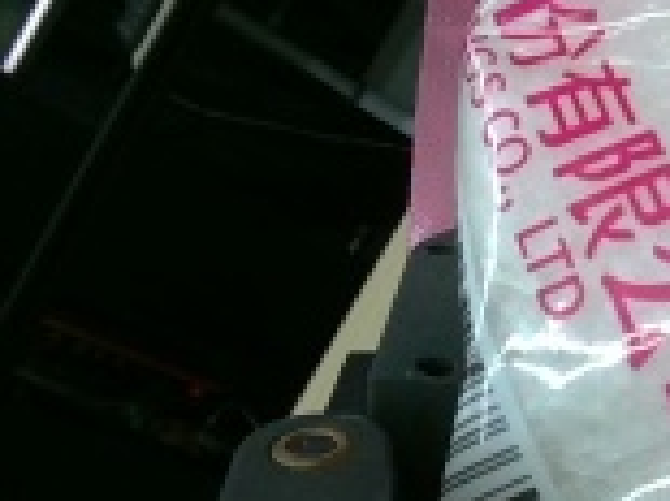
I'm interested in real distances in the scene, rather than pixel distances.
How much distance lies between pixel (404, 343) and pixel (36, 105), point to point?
5.6 feet.

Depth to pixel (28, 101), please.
5.6 feet.

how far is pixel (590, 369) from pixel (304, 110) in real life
5.3 feet.

